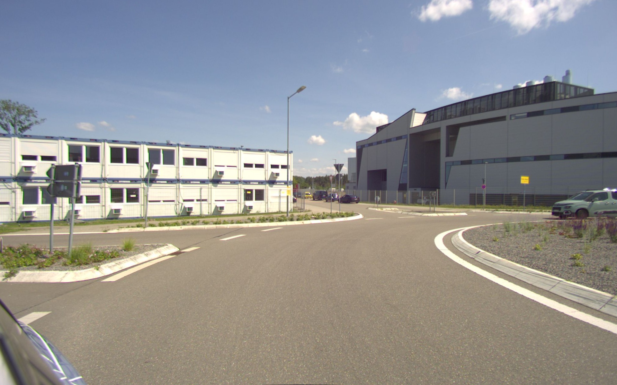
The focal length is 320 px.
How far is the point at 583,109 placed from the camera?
41183 millimetres

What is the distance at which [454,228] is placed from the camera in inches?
540

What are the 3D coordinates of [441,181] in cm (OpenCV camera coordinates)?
(2406, -171, 5610)

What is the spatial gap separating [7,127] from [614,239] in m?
109

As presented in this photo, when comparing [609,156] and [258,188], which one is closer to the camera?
[258,188]

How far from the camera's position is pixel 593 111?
40601 millimetres

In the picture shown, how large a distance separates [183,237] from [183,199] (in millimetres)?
14673

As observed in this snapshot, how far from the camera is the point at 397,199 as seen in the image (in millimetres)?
45241

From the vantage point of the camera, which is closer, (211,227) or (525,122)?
(211,227)

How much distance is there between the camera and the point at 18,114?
7833cm

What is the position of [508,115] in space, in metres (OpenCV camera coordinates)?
(30.05, -10.83, 47.13)

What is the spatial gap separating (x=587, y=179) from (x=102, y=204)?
53.8 m

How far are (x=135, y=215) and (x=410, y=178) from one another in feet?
172

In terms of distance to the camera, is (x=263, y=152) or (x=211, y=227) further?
(x=263, y=152)

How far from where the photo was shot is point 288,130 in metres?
22.1

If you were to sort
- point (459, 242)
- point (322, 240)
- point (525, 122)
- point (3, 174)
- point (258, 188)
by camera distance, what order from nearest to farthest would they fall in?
point (459, 242)
point (322, 240)
point (3, 174)
point (258, 188)
point (525, 122)

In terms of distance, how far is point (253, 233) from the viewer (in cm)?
1294

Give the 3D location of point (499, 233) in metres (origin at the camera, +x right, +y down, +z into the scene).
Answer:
(6.02, 1.26, 9.87)

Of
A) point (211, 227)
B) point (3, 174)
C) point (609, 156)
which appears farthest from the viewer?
point (609, 156)

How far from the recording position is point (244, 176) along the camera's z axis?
2729cm

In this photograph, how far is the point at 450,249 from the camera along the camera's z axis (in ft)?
26.2

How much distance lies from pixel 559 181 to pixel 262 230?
4632 centimetres

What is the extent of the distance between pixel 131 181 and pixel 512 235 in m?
23.8
